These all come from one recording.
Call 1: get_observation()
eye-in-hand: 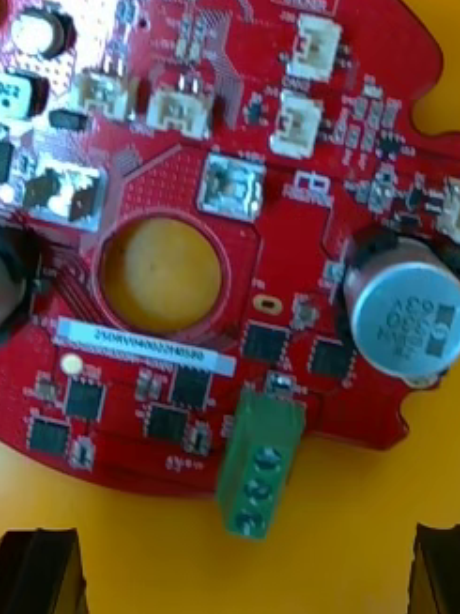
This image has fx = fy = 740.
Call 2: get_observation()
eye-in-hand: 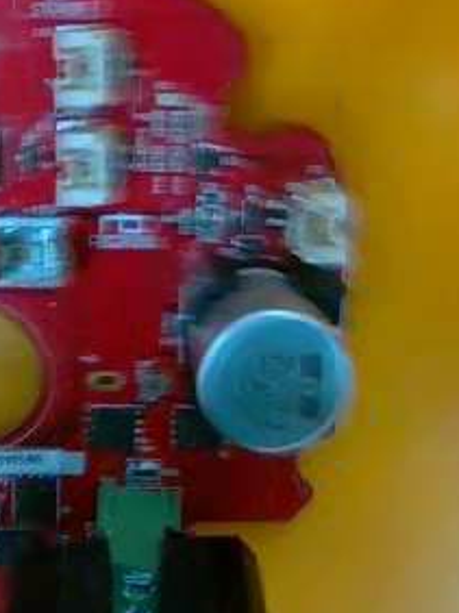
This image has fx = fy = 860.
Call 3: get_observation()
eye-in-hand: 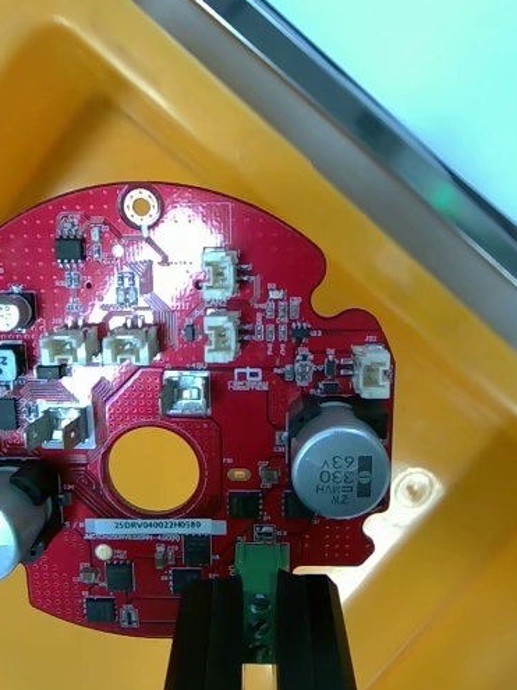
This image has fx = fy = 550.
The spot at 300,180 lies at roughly 15.4 centimetres from the camera.
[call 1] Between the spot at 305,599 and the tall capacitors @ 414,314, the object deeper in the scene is the spot at 305,599.
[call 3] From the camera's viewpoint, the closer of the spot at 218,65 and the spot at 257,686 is the spot at 218,65.
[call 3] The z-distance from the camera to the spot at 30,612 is 24.6 centimetres.
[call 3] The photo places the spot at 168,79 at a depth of 14.4 centimetres.
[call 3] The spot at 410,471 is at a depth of 25.2 centimetres.
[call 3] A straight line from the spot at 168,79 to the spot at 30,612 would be 23.0 centimetres long.
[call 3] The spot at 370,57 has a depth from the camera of 20.8 centimetres.
